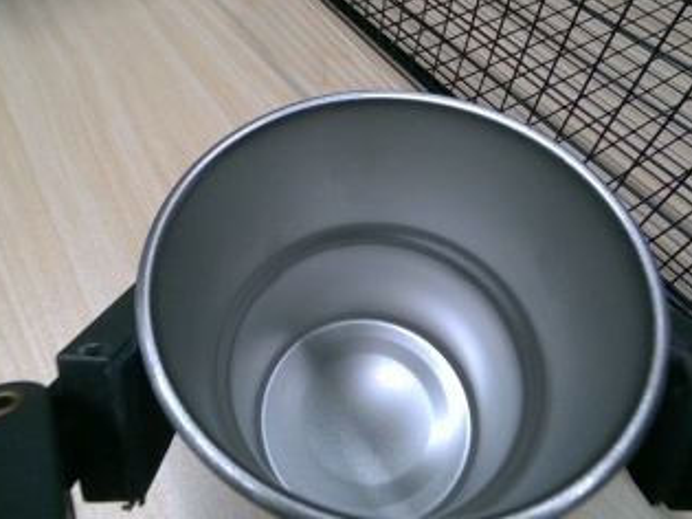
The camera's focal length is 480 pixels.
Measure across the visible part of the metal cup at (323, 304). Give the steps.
Real size ≈ 6.8 cm
Edges: (137, 304), (664, 304)
Size in pixels = 664 - 137 = 527 px
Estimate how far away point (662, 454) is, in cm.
6.5
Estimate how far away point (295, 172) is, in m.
0.088
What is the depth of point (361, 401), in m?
0.108
